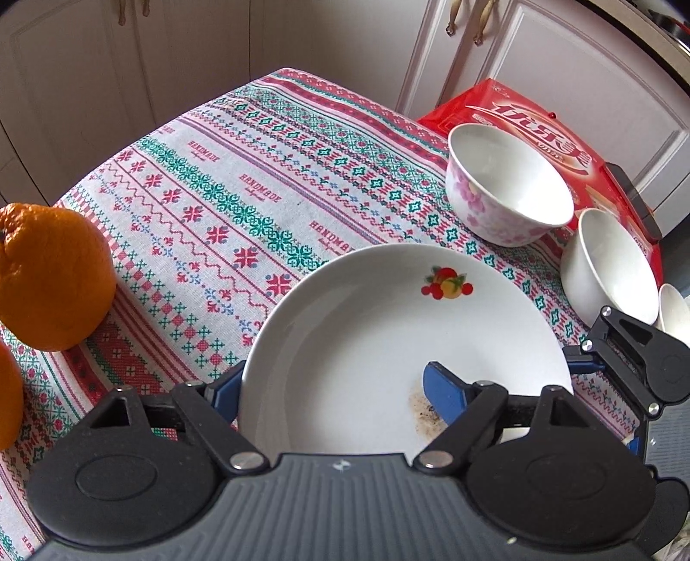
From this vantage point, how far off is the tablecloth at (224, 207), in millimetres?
214mm
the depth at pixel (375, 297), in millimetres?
170mm
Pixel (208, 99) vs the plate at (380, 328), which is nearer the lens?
The plate at (380, 328)
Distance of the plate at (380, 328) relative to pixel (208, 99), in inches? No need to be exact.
40in
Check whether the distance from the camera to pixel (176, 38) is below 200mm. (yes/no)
No
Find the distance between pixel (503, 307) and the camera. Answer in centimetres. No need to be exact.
17cm
